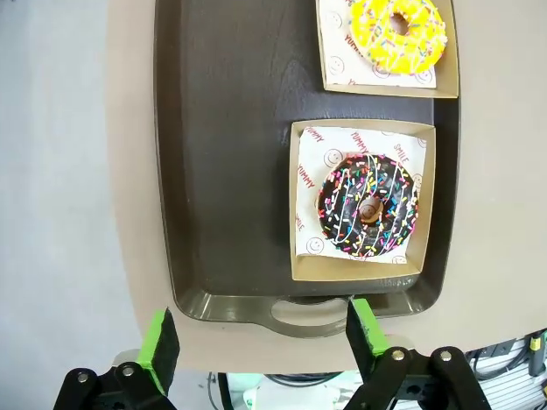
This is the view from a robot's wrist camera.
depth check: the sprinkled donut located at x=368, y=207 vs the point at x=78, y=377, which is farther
the sprinkled donut located at x=368, y=207
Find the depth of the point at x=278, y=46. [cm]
about 27.6 centimeters
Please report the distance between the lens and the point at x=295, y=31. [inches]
about 10.7 inches
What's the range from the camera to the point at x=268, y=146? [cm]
about 30.0 centimeters
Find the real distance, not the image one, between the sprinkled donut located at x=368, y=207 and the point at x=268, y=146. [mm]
about 109 millimeters
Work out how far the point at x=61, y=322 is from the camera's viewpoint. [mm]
about 494 millimeters
